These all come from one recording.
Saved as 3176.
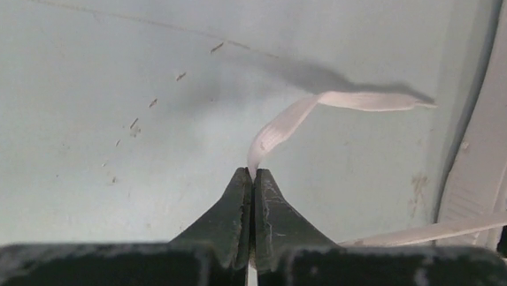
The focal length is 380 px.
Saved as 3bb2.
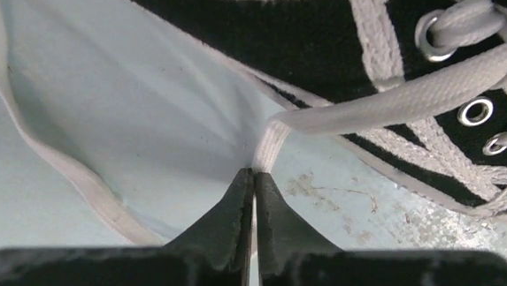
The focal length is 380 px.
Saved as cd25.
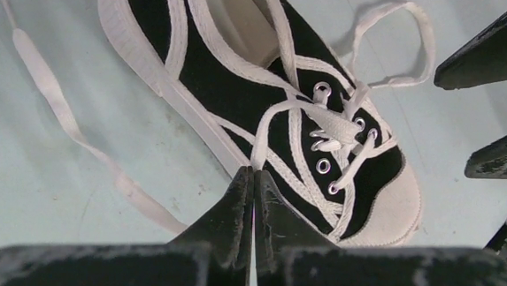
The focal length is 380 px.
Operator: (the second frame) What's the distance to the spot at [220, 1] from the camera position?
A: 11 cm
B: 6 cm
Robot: B
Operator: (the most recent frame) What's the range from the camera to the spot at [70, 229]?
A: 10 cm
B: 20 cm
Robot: B
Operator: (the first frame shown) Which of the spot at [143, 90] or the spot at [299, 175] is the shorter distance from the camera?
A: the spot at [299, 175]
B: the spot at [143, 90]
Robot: B
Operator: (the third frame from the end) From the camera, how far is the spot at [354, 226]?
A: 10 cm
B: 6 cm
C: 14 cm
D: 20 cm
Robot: D
